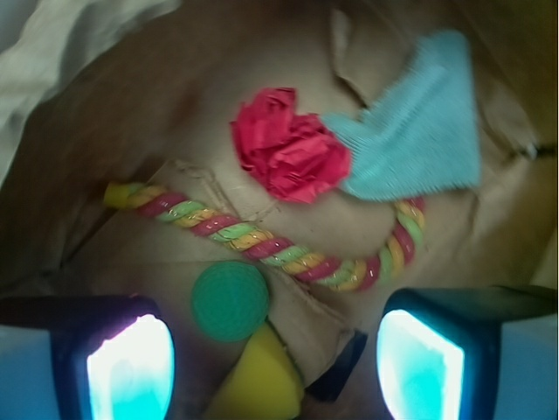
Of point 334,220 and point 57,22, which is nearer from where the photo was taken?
point 57,22

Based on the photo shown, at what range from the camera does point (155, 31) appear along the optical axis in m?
0.139

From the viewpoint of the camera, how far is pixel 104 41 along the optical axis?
0.065 metres

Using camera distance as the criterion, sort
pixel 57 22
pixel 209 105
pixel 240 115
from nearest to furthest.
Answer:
pixel 57 22 → pixel 240 115 → pixel 209 105

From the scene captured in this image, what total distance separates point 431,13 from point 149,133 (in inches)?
7.72

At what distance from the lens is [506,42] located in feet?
0.520

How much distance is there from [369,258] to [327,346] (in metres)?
0.060

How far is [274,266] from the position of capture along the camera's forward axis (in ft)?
0.541

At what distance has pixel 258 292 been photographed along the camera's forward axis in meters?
0.156

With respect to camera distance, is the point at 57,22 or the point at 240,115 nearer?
the point at 57,22

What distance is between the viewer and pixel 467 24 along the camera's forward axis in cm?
16.8

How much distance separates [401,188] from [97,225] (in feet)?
0.604

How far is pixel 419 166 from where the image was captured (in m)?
0.158

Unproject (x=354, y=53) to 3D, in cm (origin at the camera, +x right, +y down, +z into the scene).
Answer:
(5.6, -10.1, 17.8)

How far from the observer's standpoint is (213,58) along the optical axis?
0.566 ft

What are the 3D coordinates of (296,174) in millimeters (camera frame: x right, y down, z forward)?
(16, -21, 152)

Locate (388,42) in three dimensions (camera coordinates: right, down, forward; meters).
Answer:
(0.078, -0.109, 0.177)

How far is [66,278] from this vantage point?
17.7cm

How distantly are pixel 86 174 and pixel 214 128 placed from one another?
0.080 metres

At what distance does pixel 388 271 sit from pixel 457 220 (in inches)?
2.73

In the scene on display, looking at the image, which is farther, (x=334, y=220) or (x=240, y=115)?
(x=334, y=220)

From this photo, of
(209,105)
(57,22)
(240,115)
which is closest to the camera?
(57,22)

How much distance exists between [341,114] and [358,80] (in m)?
0.022
